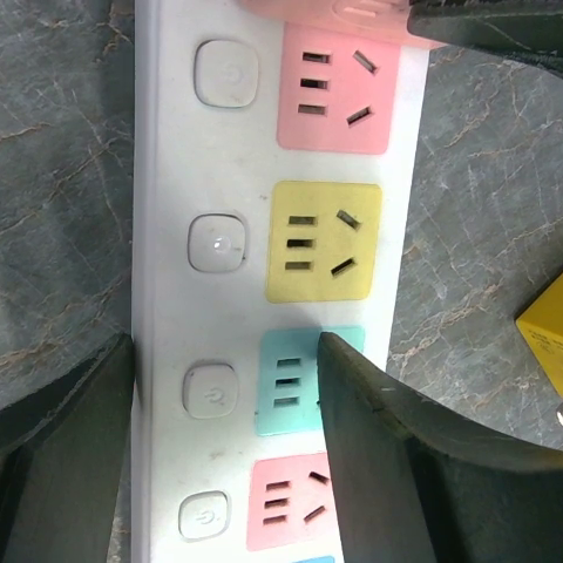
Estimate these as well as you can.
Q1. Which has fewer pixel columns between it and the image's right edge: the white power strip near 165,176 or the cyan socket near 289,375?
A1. The cyan socket.

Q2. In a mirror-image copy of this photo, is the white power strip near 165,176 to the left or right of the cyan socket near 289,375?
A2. Right.

